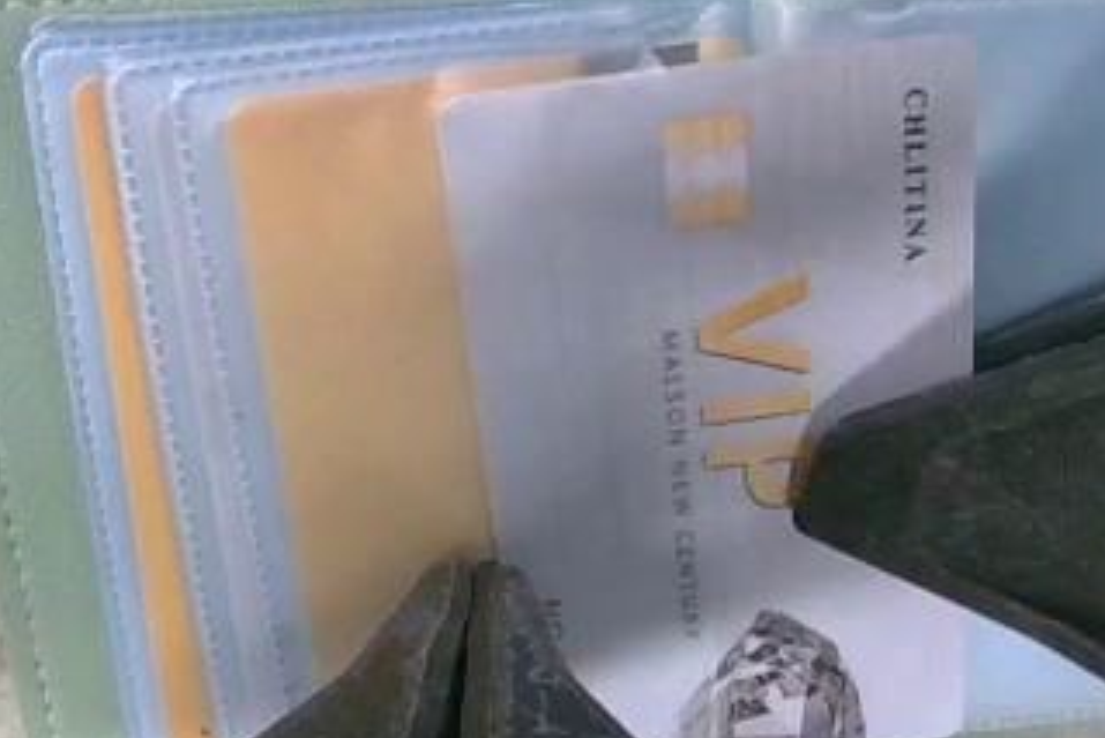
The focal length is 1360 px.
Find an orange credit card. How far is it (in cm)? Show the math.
Pixel: (334, 341)
Endpoints: (401, 81), (466, 555)
Size in the image = √((466 - 401)² + (555 - 81)²) = 478 px
Physical size ≈ 5.2 cm
Distance = focal length · physical size / size in the image = 1360 · 5.2 / 478 = 14.8 cm
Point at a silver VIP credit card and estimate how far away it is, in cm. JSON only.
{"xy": [715, 341], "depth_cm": 15.3}
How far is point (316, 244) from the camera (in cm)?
14.3
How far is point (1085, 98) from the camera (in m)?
0.162
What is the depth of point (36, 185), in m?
0.137
